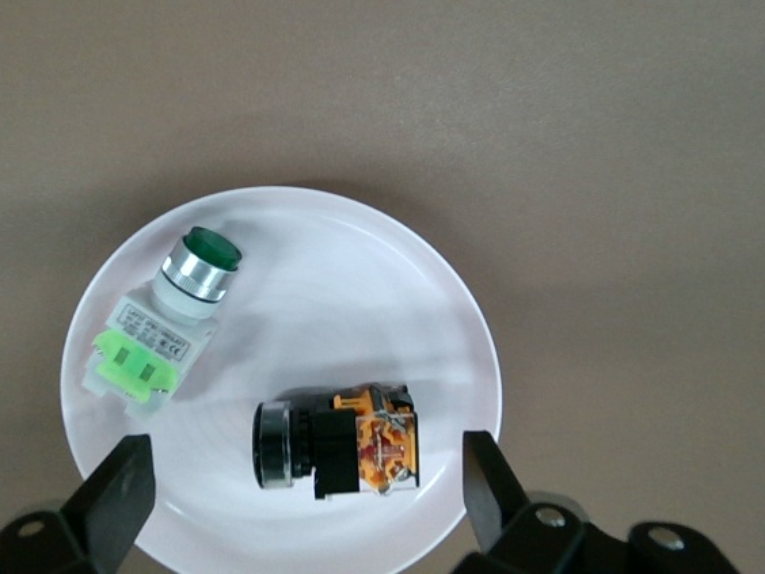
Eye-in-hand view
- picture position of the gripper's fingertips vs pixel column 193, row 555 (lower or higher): higher
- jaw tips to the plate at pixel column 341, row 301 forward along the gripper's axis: 6.7 cm
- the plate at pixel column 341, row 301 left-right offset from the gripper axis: 1.1 cm to the right
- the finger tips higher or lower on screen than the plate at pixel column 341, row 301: lower
